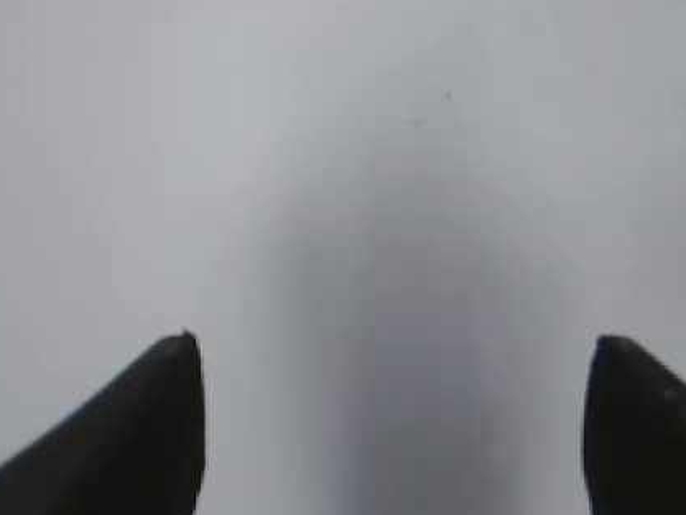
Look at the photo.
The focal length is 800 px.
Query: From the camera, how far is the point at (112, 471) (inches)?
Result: 3.5
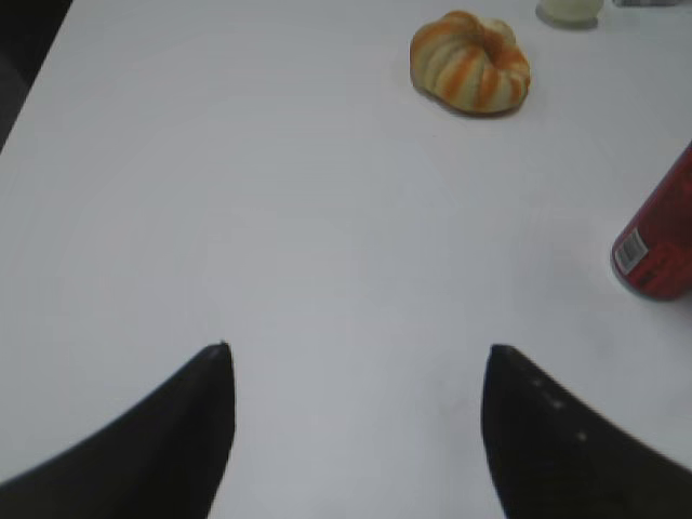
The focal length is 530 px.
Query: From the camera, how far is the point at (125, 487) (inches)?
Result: 2.6
